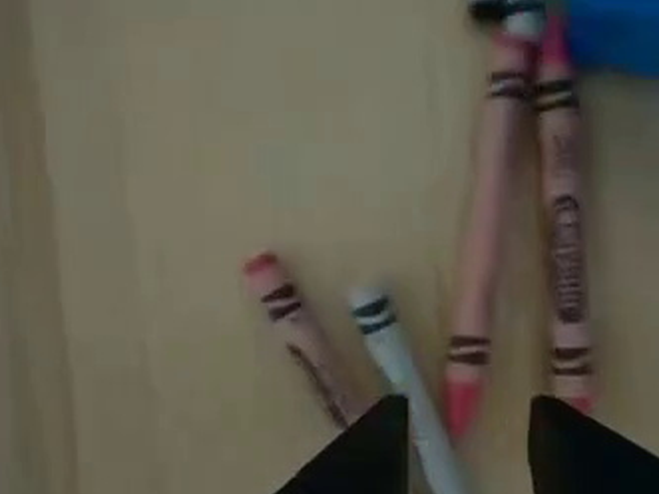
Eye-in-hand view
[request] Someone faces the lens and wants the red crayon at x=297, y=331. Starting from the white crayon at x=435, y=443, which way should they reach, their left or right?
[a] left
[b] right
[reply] [b]
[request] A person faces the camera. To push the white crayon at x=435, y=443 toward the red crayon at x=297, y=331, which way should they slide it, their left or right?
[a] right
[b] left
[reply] [a]
